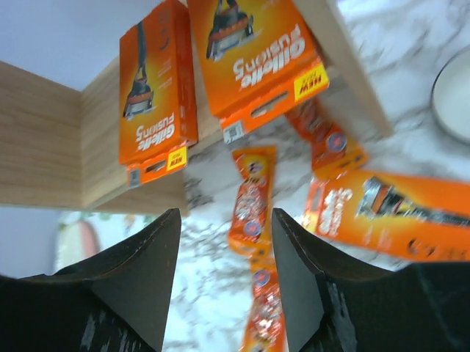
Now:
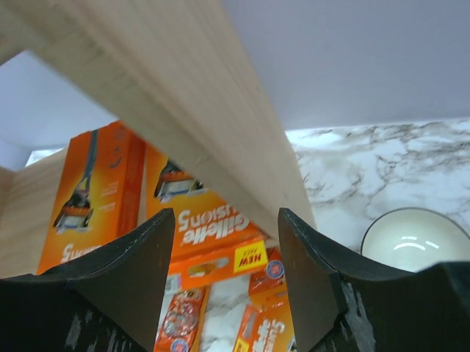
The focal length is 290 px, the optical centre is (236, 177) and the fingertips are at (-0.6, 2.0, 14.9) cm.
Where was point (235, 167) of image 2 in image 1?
out of view
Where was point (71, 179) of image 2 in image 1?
[129, 73]
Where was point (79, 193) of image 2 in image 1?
[138, 82]
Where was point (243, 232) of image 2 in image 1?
[300, 58]
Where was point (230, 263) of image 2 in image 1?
[291, 95]
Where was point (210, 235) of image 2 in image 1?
[267, 72]
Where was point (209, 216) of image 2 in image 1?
[263, 56]
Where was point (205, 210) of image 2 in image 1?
[259, 52]
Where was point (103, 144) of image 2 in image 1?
[150, 32]
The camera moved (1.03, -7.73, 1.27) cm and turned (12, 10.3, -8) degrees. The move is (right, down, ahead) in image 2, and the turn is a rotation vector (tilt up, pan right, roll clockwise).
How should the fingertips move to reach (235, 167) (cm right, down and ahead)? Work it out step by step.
In image 1: out of view, so can't triangulate
Estimated depth: about 15.8 cm
Right of the camera = (x - centre x) * depth / focal length = (235 - 236) * 15.8 / 290 = -0.1 cm
Down from the camera = (y - centre y) * depth / focal length = (167 - 177) * 15.8 / 290 = -0.5 cm
From the fingertips = (right, down, depth) - fingertips = (-0.1, -0.5, 15.8) - (-0.6, 2.0, 14.9) = (0.5, -2.5, 0.9) cm
Between the fingers? no
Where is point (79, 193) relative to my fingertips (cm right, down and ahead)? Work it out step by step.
In image 1: (138, 82)
Lens distortion: small
Corrected for the turn = (138, 82) rotated by (-12, -10.3, 8) degrees = (93, 125)
Parallax in y = 125 - 193 = -68 px
Pixels from centre = 125 - 177 = -52 px
Depth = (focal length * move down - pixels from centre * move ahead) / parallax = (290 * (-7.73) - (-52) * 1.27) / (-68) = (-2241.7 - (-66.04)) / (-68) = -2175.66 / (-68) = 32.0 cm
Right of the camera: about -17.6 cm
Down from the camera: about 1.8 cm
From the fingertips = (right, down, depth) - fingertips = (-17.6, 1.8, 32.0) - (-0.6, 2.0, 14.9) = (-17.0, -0.2, 17.1) cm
Between the fingers? no
